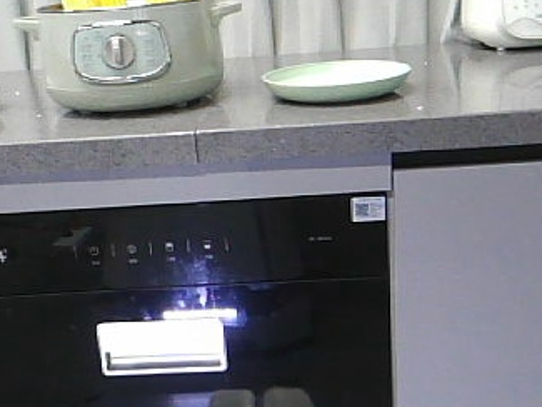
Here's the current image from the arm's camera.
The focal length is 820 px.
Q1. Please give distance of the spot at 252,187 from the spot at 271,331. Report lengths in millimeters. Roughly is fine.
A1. 193 mm

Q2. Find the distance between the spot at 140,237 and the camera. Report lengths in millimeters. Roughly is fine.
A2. 1013 mm

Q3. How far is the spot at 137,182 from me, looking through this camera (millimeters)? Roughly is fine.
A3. 987 mm

